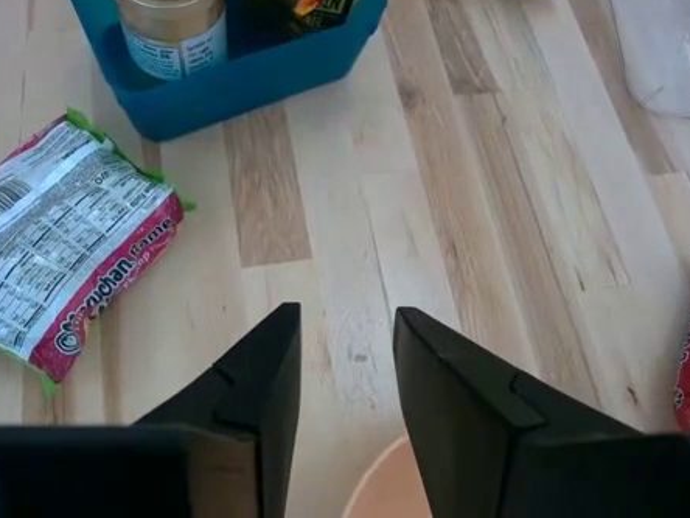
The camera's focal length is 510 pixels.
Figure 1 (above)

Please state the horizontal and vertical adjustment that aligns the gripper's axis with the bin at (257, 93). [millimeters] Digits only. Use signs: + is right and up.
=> -43, +28
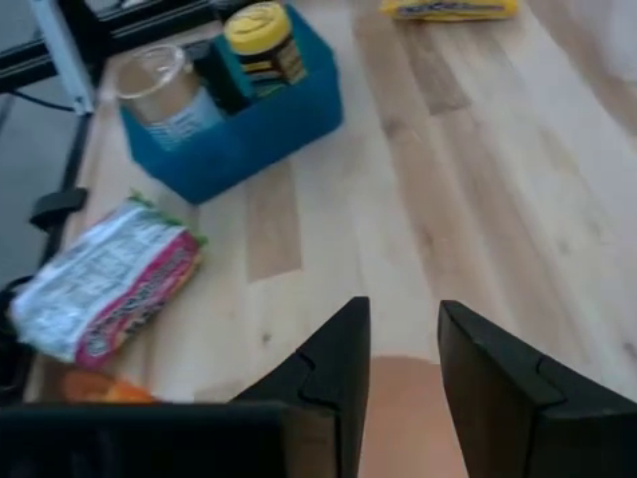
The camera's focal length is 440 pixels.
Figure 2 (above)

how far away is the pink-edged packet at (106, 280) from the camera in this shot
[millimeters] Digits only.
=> 314
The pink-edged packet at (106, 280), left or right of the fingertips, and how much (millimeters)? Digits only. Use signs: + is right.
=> -200
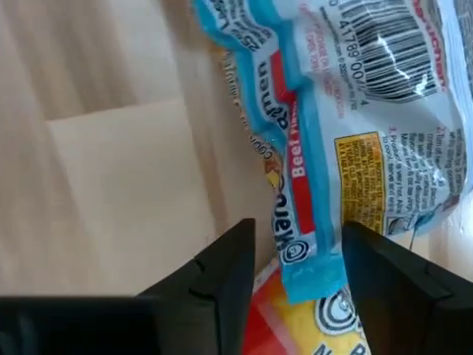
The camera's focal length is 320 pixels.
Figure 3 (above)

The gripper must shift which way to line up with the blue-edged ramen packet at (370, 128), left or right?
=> right
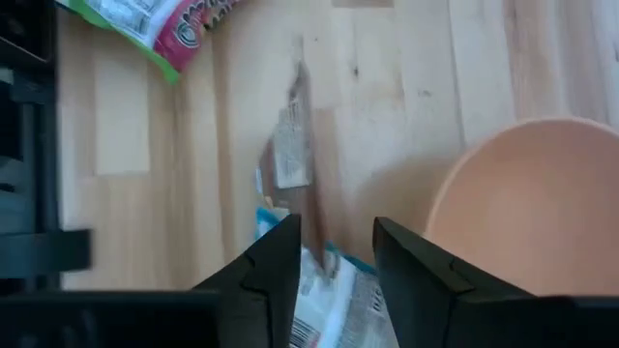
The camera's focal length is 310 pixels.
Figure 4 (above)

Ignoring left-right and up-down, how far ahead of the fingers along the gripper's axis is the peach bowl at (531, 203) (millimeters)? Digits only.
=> 114
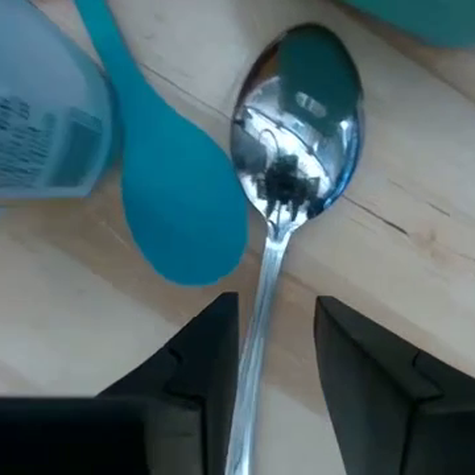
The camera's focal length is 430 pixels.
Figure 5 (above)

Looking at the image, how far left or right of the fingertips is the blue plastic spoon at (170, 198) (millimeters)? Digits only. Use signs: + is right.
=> -32
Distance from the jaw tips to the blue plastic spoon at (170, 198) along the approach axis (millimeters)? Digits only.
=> 35
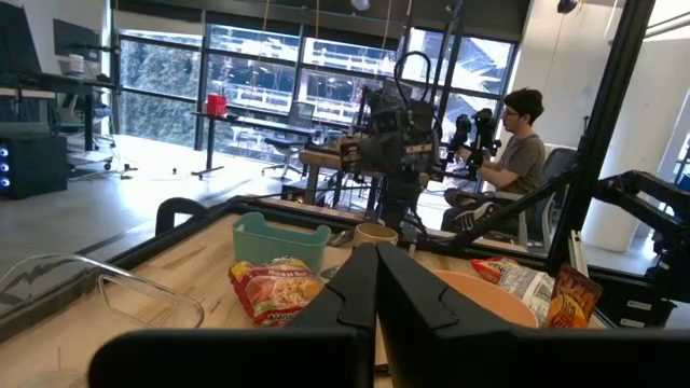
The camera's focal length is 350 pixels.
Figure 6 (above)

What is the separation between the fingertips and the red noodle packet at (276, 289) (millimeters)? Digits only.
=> 335
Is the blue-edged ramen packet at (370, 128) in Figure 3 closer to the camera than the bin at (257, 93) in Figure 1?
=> Yep
